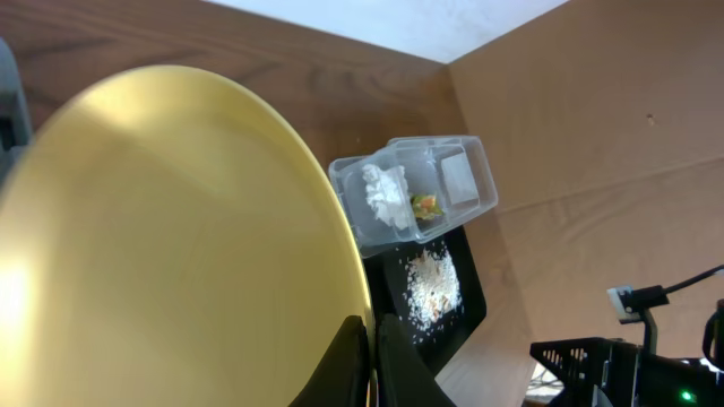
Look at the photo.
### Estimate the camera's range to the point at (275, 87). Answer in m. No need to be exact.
Estimated at 0.46 m.

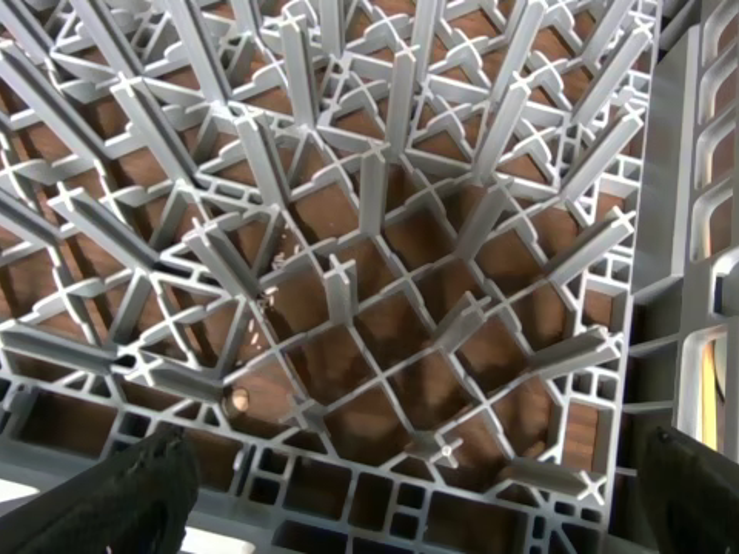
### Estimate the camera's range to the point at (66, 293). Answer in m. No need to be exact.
Estimated at 0.26 m.

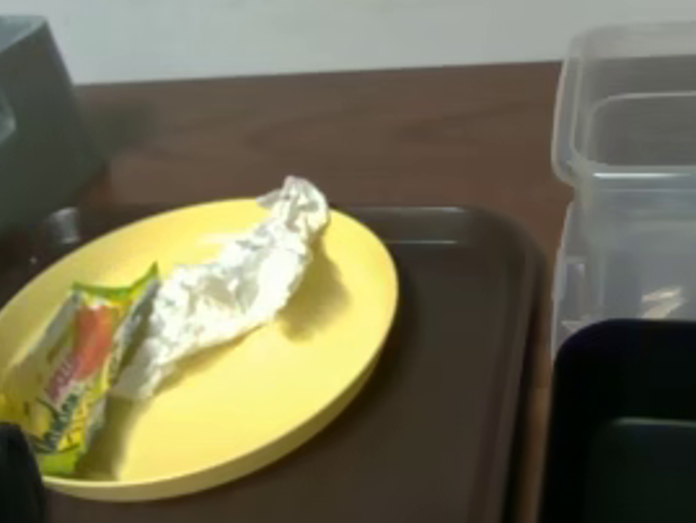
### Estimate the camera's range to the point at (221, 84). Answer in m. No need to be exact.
Estimated at 0.66 m.

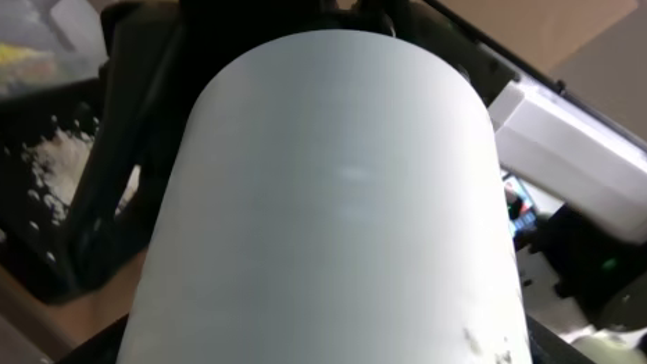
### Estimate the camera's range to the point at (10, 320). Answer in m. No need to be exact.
Estimated at 0.35 m.

